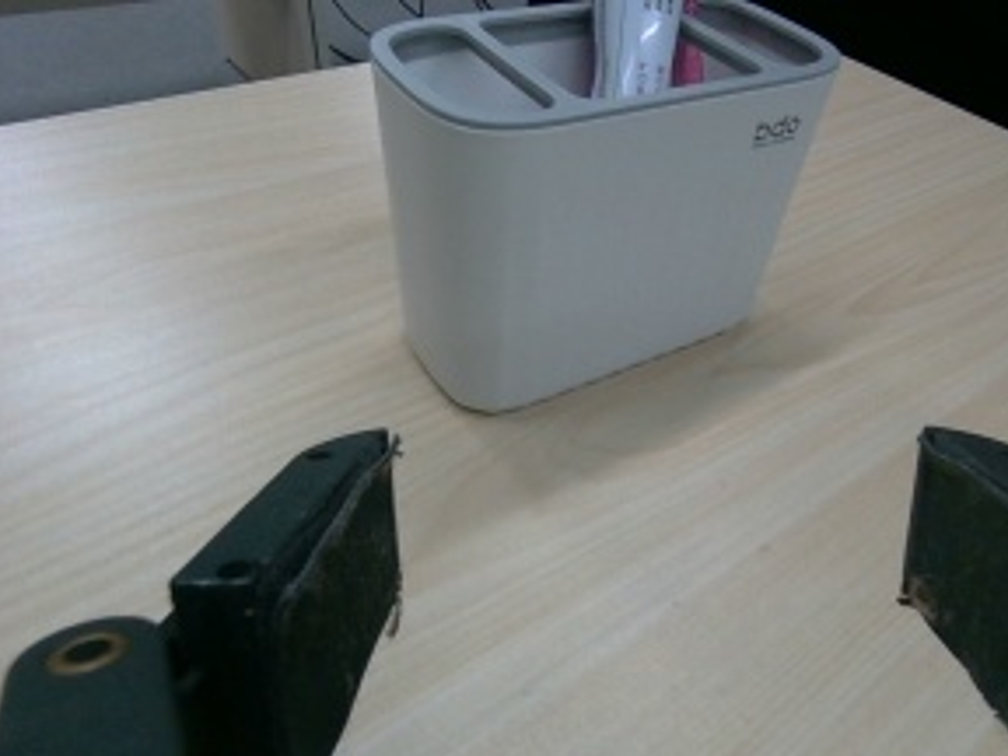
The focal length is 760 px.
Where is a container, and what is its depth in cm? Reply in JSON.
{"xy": [586, 208], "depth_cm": 22.5}
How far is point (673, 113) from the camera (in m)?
0.22
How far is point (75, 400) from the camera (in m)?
0.26
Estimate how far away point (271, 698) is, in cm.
6.6
